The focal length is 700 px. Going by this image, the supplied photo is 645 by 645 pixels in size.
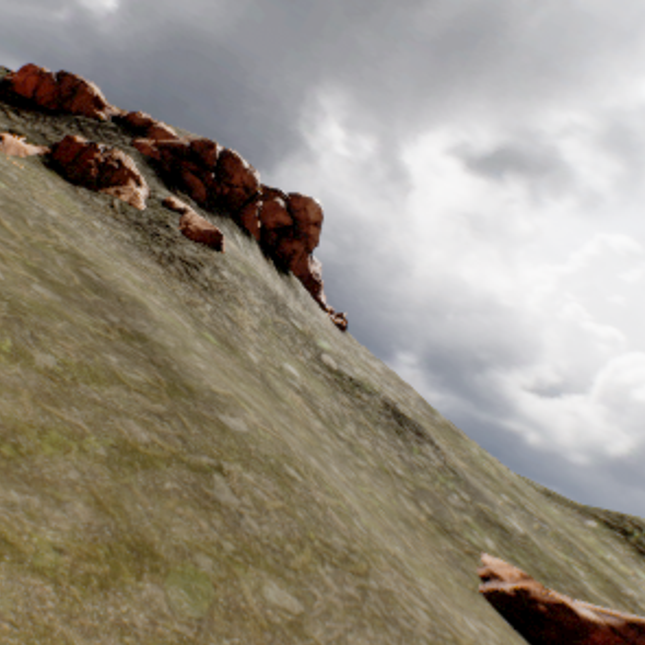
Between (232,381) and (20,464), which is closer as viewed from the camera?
(20,464)

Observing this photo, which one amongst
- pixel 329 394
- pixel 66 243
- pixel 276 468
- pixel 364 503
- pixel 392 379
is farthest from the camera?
pixel 392 379

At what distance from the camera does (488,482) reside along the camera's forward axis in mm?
46906

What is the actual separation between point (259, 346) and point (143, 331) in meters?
11.6

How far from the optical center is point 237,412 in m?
22.1

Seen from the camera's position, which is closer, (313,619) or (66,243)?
(313,619)

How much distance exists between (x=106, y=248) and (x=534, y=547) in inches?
1027

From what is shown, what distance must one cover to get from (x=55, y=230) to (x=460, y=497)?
23519 mm

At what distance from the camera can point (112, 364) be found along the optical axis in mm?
19707

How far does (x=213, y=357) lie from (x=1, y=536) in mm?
17119

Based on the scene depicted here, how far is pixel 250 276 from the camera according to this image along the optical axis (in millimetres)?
42628

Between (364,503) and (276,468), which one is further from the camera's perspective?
(364,503)

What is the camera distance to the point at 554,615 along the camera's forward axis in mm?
28136

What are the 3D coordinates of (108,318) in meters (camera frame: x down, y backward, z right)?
(-0.23, -23.00, -7.21)

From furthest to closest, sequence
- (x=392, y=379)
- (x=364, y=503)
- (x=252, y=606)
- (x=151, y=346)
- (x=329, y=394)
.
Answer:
(x=392, y=379) > (x=329, y=394) > (x=364, y=503) > (x=151, y=346) > (x=252, y=606)

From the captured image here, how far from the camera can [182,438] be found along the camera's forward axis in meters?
18.3

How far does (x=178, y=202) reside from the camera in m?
43.0

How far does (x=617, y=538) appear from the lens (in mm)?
61685

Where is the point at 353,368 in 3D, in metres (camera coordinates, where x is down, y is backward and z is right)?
(2.52, -43.35, 1.67)

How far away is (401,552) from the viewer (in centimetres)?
2310

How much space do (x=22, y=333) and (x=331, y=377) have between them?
23.7 m

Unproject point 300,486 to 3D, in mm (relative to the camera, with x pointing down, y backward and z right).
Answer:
(4458, -20414, -711)

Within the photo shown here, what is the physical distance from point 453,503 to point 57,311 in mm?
22573
